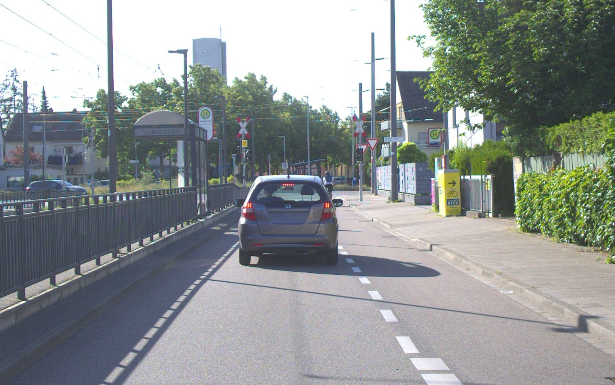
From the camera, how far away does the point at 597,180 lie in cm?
1875

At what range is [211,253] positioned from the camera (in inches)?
831

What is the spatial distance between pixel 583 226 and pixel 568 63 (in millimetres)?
4528

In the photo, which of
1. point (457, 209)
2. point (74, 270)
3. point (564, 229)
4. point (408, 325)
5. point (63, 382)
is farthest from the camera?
point (457, 209)

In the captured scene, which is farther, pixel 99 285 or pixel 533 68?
pixel 533 68

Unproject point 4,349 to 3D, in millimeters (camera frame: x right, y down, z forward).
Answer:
(-2425, 1289, 8845)

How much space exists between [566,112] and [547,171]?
58.1 inches

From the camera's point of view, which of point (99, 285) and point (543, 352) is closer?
point (543, 352)

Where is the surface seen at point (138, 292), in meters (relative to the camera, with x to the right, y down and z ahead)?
(-2.07, 1.28, 13.61)

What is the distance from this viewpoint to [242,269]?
17.8 meters

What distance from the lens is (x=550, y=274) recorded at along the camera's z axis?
50.6ft

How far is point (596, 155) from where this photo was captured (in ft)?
65.8

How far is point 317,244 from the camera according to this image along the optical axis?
57.4 feet

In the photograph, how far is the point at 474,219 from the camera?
3245cm

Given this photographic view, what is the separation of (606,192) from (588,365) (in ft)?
32.2

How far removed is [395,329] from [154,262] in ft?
25.2

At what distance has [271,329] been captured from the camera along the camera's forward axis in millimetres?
10827

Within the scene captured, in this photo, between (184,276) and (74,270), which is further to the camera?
(184,276)

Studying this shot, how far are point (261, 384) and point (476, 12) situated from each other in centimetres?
1943

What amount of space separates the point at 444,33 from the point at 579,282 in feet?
38.9

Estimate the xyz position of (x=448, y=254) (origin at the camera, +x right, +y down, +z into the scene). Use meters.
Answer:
(2.77, 1.26, 21.27)

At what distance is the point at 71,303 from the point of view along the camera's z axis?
11951 millimetres

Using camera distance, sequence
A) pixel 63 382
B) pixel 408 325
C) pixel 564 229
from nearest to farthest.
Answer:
pixel 63 382 → pixel 408 325 → pixel 564 229
